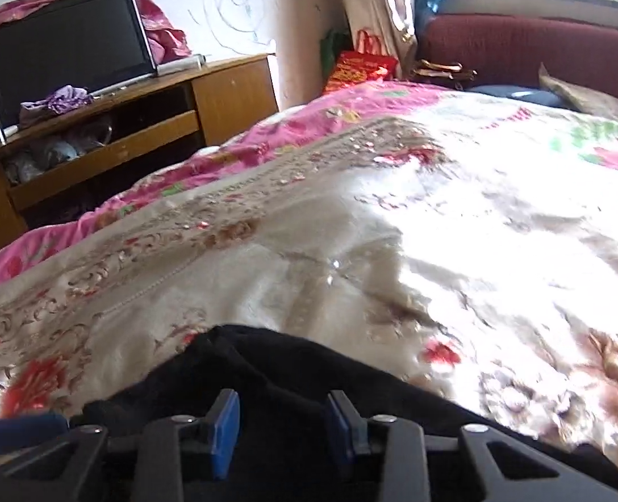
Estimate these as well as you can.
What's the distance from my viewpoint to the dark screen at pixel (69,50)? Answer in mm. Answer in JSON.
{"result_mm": 1181}
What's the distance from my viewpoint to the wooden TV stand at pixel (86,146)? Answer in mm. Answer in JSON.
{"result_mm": 1097}
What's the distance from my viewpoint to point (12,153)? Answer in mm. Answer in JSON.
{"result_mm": 924}
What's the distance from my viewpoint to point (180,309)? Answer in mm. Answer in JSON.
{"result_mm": 388}
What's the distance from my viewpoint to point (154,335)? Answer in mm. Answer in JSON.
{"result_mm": 357}
